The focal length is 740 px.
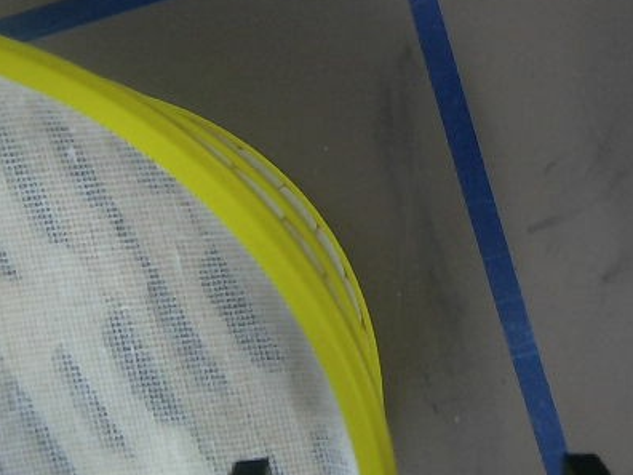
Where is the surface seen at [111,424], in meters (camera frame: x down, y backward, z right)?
(0.044, -0.179, -0.048)

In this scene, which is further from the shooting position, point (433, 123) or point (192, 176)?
point (433, 123)

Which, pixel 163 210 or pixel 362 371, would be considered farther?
pixel 163 210

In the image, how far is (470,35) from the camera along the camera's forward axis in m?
0.254

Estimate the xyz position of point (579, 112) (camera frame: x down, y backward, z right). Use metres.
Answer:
(-0.044, -0.254, 0.093)

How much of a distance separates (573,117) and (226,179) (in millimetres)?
161

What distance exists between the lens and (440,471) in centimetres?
26.7

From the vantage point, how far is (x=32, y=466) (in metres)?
0.180

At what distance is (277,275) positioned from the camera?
0.453 feet

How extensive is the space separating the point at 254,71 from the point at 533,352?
140 millimetres

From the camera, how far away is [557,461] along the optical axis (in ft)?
0.870

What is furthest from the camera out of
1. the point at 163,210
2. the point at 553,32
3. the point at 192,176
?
the point at 553,32

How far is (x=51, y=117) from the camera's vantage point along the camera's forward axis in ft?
0.557

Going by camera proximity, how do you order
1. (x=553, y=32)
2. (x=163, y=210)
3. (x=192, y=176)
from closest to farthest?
(x=192, y=176)
(x=163, y=210)
(x=553, y=32)

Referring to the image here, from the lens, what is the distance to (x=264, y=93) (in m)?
0.258

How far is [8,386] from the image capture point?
179mm

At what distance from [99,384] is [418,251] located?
12.3 centimetres

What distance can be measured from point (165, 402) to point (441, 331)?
0.384 ft

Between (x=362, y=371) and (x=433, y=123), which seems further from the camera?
(x=433, y=123)

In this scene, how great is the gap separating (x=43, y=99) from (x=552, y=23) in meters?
0.172

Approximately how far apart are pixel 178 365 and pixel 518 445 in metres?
0.145

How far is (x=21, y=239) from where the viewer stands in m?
0.176

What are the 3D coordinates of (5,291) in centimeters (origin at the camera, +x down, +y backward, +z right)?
(1.3, -17.7, -7.2)
